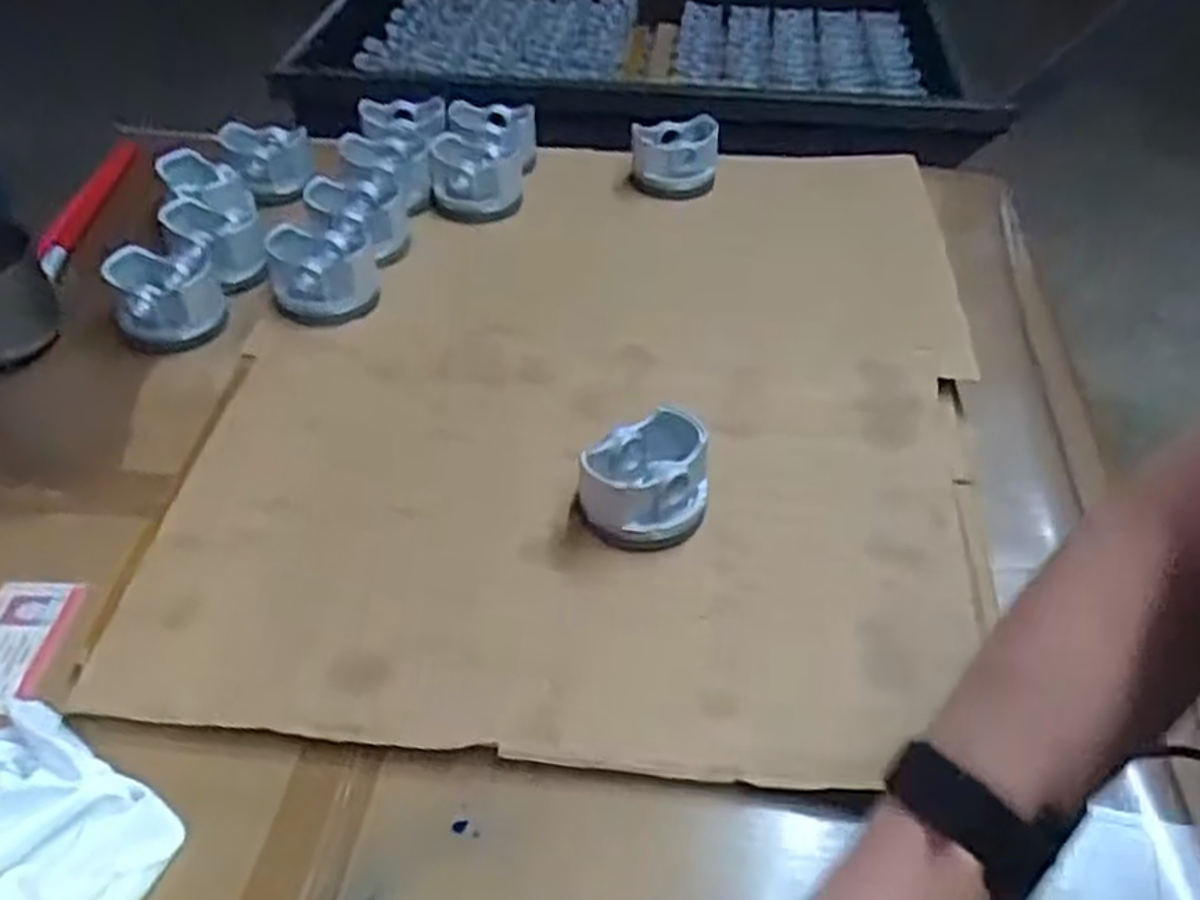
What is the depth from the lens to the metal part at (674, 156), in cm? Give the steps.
Edges: (631, 156), (718, 156)
Actual span parallel to the image plane ~ 8.2 cm
Apparent span = 718 - 631 = 87 px
Focal length ~ 990 px
Depth = focal length * actual span / apparent span = 990 * 8.2 / 87 = 93.3 cm
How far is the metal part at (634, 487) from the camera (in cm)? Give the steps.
Edges: (657, 408), (657, 551)
Actual span parallel to the image plane ~ 8.7 cm
Apparent span = 551 - 408 = 143 px
Depth = focal length * actual span / apparent span = 990 * 8.7 / 143 = 60.2 cm
